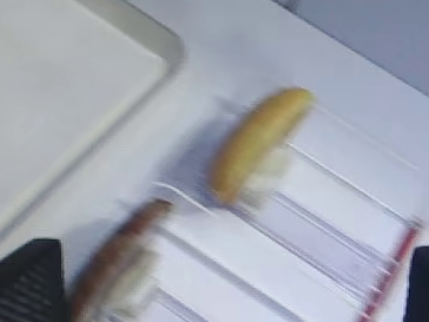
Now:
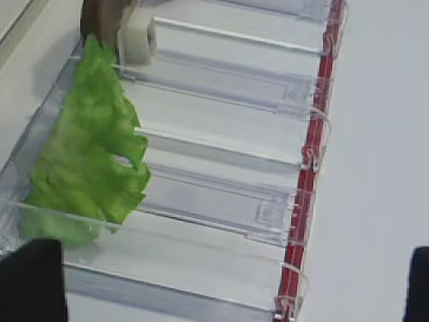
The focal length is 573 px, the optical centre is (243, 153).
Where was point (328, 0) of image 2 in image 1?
[386, 268]
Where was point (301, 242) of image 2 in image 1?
out of view
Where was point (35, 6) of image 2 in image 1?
[57, 187]
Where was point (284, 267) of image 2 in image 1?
out of view
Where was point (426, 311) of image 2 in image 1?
on the gripper
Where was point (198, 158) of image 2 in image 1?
out of view
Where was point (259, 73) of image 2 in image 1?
out of view
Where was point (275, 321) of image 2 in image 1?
out of view
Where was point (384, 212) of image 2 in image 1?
out of view
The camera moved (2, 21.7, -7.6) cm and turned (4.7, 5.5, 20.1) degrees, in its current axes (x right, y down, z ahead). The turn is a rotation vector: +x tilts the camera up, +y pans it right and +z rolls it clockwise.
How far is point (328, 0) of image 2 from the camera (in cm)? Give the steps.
Same point in image 1: (386, 268)
Lens distortion: small
Corrected for the turn = (386, 268) rotated by (-4.7, -5.5, -20.1) degrees = (370, 267)
Shift in y = 267 - 0 = 267 px
Pixels from centre = 267 - 153 = 114 px
Depth = (focal length * move down - pixels from centre * move ahead) / shift = (573 * 21.7 - 114 * (-7.6)) / 267 = (12434.1 - (-866.4)) / 267 = 13300.5 / 267 = 49.8 cm
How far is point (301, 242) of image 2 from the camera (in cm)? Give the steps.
Same point in image 1: out of view, so can't triangulate
Depth by eye ≈ 34.5 cm
